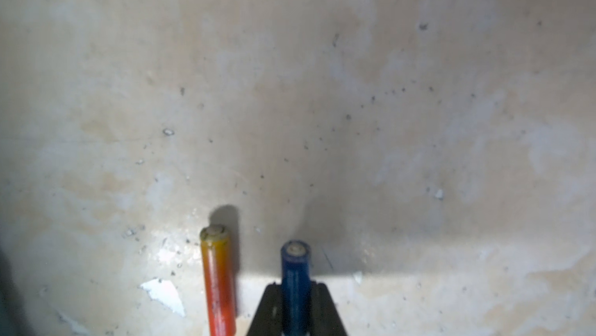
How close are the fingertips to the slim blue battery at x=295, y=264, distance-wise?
19mm
